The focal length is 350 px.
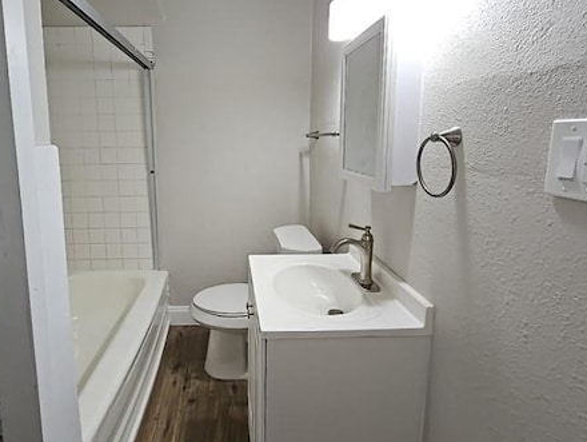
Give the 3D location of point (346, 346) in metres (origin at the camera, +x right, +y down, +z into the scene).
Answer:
(0.13, 0.33, 1.02)

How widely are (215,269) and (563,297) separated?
2015 millimetres

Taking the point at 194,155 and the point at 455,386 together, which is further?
the point at 194,155

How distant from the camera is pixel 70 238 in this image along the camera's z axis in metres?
2.23

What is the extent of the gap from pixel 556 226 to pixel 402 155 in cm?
47

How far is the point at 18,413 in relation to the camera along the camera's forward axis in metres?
0.66

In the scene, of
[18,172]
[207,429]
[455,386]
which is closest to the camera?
[18,172]

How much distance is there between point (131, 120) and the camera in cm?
210

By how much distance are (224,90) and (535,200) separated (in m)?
1.89

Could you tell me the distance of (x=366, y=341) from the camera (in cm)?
102

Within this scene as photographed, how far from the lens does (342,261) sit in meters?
1.55

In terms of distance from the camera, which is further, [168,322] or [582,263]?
[168,322]

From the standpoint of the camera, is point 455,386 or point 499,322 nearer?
point 499,322

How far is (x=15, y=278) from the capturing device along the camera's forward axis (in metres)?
0.60

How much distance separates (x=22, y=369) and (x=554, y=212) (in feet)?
3.31

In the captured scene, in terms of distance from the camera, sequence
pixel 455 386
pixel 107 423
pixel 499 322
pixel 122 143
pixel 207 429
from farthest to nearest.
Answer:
pixel 122 143 > pixel 207 429 > pixel 107 423 > pixel 455 386 > pixel 499 322

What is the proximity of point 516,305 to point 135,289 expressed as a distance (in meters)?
1.98

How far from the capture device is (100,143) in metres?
2.11

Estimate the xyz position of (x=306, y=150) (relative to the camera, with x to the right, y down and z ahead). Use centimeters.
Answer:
(6, -48, 234)

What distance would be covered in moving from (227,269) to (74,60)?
1.69 m

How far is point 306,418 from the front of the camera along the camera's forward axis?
1.05 meters

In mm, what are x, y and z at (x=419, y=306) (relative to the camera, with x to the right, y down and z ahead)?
(335, 229, 1056)

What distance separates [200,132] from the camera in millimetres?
2186
